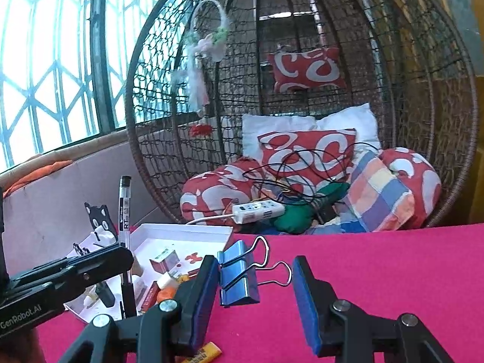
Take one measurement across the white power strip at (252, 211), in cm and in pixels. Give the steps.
Actual span ≈ 13.4 cm
Edge pixels: (233, 215), (284, 206)
Span in pixels = √((284 − 233)² + (215 − 206)²) = 52 px
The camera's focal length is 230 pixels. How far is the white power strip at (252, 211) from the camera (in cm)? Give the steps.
Distance from the camera = focal length × actual span / span in pixels = 230 × 13.4 / 52 = 59.3 cm
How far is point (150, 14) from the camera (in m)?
0.477
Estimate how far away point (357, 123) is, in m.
0.820
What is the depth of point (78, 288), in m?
0.107
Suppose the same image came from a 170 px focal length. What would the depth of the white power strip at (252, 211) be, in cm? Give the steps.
Distance from the camera = focal length × actual span / span in pixels = 170 × 13.4 / 52 = 43.8 cm
